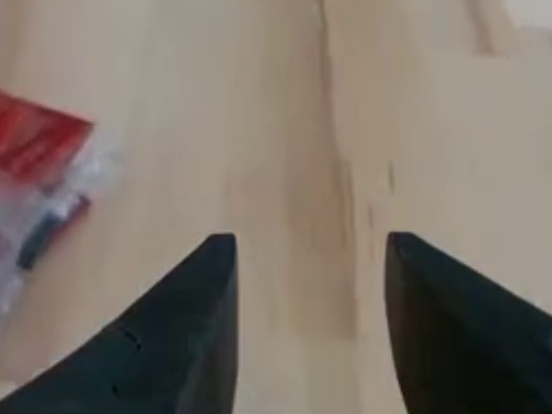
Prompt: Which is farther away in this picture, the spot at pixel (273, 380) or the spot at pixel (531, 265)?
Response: The spot at pixel (531, 265)

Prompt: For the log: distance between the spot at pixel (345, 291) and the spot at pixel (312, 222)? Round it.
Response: Around 0.03 m

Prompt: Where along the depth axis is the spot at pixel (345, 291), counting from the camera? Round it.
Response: Around 0.24 m

